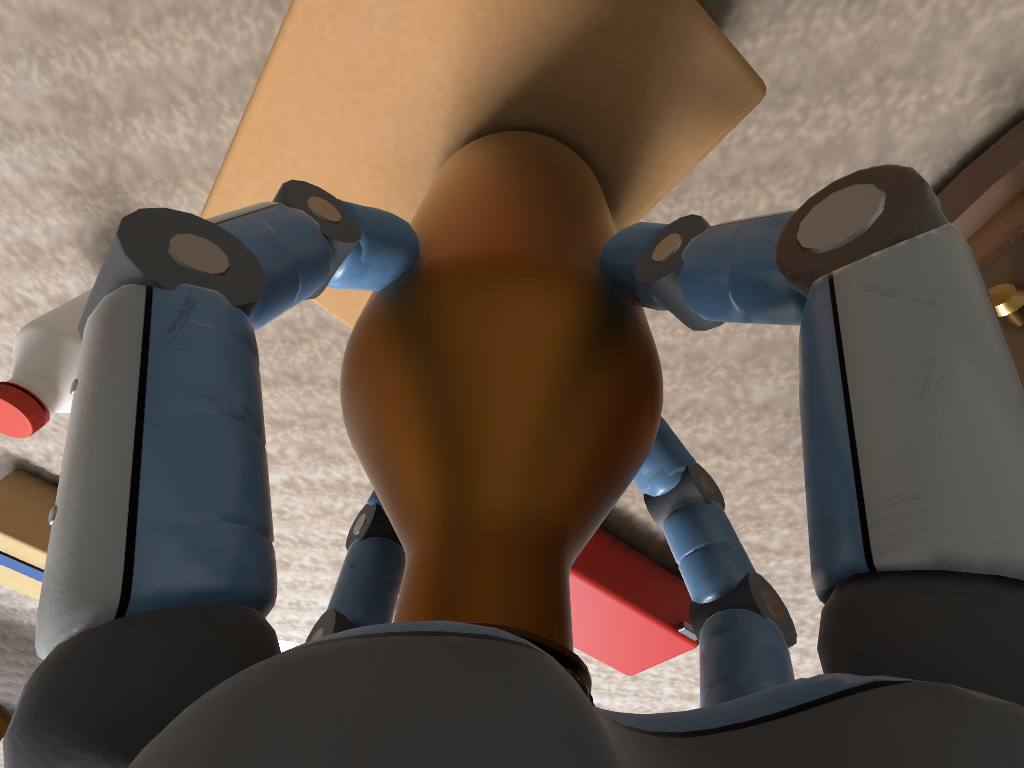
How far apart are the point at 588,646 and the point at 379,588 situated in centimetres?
58.6

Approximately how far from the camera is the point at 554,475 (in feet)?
0.37

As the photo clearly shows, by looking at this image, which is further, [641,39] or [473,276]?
[641,39]

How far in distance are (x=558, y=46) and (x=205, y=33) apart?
323 mm

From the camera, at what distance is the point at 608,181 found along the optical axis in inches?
10.65

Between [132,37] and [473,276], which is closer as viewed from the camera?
[473,276]

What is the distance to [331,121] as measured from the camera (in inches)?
10.67

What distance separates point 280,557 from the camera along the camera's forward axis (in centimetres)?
79.9

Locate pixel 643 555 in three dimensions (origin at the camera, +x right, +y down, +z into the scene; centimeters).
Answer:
(17.5, 22.9, 68.5)

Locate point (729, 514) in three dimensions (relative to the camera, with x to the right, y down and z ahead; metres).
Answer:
(0.263, 0.158, 0.621)

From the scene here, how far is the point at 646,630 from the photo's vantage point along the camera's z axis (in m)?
0.63

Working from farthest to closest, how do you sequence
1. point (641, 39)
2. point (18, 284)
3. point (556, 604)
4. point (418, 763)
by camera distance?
point (18, 284) > point (641, 39) > point (556, 604) > point (418, 763)

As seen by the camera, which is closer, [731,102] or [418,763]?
[418,763]

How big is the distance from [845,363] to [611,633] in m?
0.66

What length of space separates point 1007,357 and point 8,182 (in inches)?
28.16

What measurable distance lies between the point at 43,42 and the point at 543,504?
0.58 metres

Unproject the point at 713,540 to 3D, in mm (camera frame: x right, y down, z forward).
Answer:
(63, 49, 160)

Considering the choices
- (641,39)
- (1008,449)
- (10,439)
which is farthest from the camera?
(10,439)

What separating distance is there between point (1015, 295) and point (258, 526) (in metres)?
0.38

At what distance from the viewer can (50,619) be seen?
5.0 cm

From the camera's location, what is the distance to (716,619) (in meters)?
0.14

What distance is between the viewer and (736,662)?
0.422 feet

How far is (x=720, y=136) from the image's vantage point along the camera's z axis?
252 mm
